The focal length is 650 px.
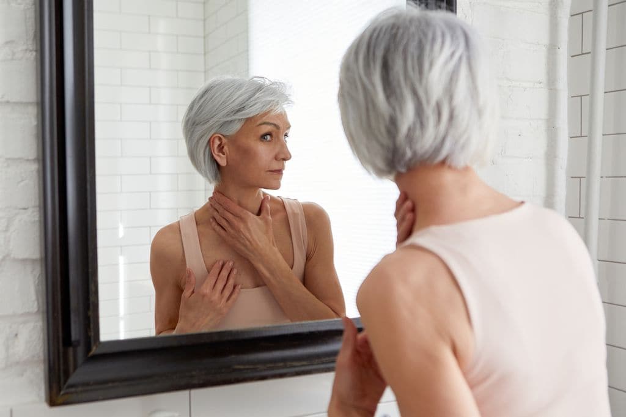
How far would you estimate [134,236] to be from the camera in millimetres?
1007

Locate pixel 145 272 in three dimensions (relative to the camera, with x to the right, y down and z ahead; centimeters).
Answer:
(-27, 10, 102)

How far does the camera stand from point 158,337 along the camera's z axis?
102 centimetres

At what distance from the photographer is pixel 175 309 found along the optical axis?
41.2 inches

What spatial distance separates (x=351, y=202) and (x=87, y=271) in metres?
0.49

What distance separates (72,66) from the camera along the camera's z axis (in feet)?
3.09

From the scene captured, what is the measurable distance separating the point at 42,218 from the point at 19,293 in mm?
119

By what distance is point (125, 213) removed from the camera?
1.00 metres

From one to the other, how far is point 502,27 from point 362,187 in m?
0.52

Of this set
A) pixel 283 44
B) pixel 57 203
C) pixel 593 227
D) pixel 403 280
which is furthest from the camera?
pixel 593 227

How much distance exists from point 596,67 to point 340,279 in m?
0.91

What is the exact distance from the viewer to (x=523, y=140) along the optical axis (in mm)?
1448

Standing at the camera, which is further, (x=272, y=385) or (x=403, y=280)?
(x=272, y=385)

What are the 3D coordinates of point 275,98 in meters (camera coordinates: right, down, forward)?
(-0.06, -0.19, 1.11)

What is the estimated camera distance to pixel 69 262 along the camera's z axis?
0.95m

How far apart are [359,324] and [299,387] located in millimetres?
158

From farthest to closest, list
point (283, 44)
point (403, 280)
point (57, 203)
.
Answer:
point (283, 44) → point (57, 203) → point (403, 280)

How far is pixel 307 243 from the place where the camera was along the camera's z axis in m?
1.16

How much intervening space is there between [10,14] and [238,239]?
1.61 ft

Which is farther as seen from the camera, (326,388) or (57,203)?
(326,388)

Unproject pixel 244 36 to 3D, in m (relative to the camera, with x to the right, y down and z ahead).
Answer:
(-0.11, -0.29, 1.08)

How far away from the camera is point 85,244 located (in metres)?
0.96
